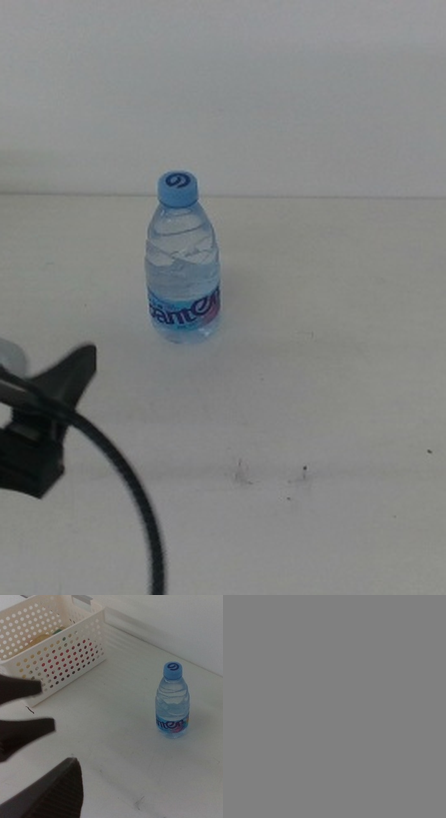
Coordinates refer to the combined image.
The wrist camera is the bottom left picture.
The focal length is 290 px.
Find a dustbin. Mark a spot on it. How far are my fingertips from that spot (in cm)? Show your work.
Where the fingertips would meet: pixel (169, 782), depth ~ 11.9 cm
Dustbin: pixel (83, 626), depth ~ 62.3 cm
Ahead = object depth - fingertip depth = 62.3 - 11.9 = 50.4 cm
Right of the fingertips ~ -15.1 cm
Down from the fingertips ~ -19.7 cm
Total distance = sqrt(ahead**2 + right**2 + down**2) = sqrt(50.4**2 + (-15.1)**2 + (-19.7)**2) = 56.2 cm
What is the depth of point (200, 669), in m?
0.725
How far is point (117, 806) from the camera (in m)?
0.487
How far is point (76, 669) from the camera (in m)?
0.682
